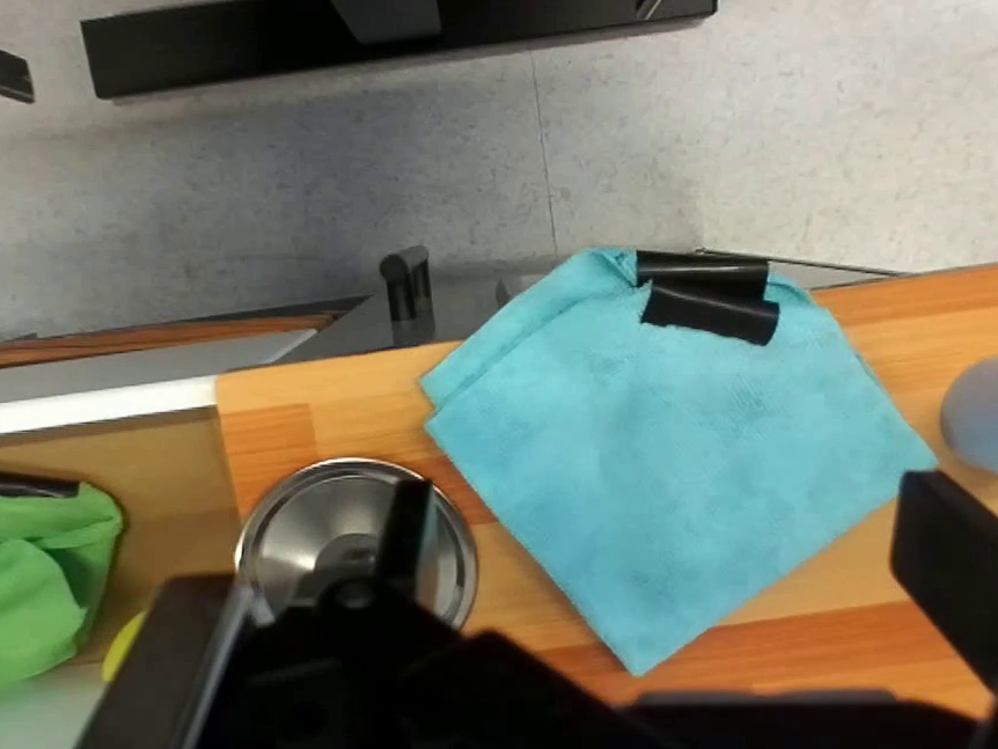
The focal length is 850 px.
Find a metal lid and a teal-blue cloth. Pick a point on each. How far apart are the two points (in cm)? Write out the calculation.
Metal lid: pixel (312, 531), depth: about 35.3 cm
Teal-blue cloth: pixel (677, 454), depth: about 35.1 cm
Difference in the image plane: about 15.5 cm
Depth difference = 35.3 - 35.1 = 0.2 cm
Total distance = sqrt(difference in the image plane^2 + depth difference^2) = sqrt(15.5^2 + 0.2^2) = 15.5 cm
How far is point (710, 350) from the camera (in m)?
0.342
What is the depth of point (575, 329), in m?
0.341
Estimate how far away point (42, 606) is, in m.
0.422
